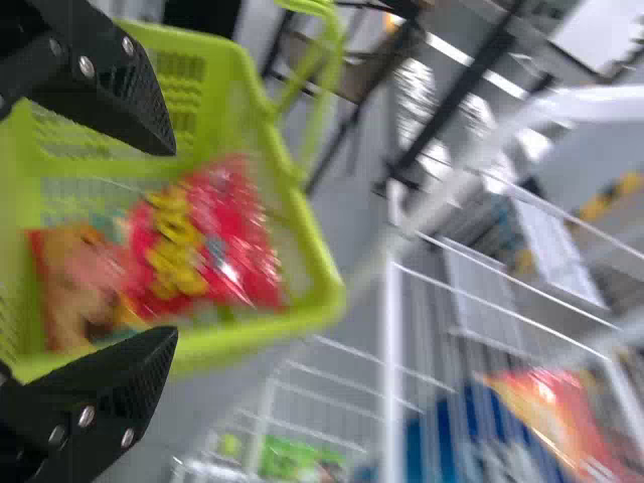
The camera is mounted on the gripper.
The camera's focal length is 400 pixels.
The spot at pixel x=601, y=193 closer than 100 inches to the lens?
yes
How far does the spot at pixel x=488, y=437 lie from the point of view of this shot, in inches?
12.6 inches
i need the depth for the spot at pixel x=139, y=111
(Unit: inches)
5.3 inches
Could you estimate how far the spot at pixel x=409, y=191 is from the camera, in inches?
87.7 inches
